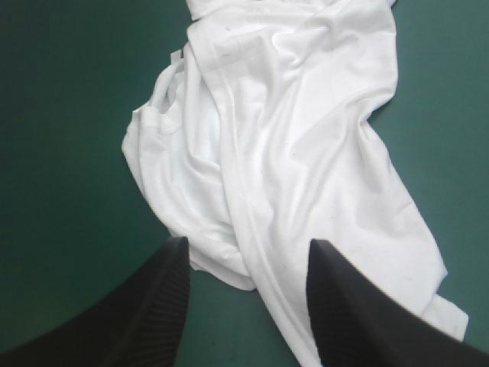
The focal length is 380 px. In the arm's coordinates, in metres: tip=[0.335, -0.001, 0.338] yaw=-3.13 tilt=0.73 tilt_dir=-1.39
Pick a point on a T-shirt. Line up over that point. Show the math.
T-shirt: at (289, 115)
Going straight down, the gripper lands at: (279, 291)
Gap right in the picture ~ 0.014 m
Gap up in the picture ~ 0.184 m
Picture right, in the arm's axes = (cos(yaw), sin(yaw)) = (cos(-3.13), sin(-3.13)) = (-1.000, -0.012)
Picture up, in the arm's axes = (-sin(yaw), cos(yaw)) = (0.012, -1.000)
Move = gap right * picture right + gap up * picture up = 0.014 * (-1.000, -0.012) + 0.184 * (0.012, -1.000) = (-0.012, -0.184) m
New position = tip + move = (0.335, -0.001) + (-0.012, -0.184) = (0.323, -0.185) m
Length of the move = sqrt((-0.012)**2 + (-0.184)**2) = 0.184 m
Lined up to begin with (within 0.02 m)? 0.184 >= 0.02, so no
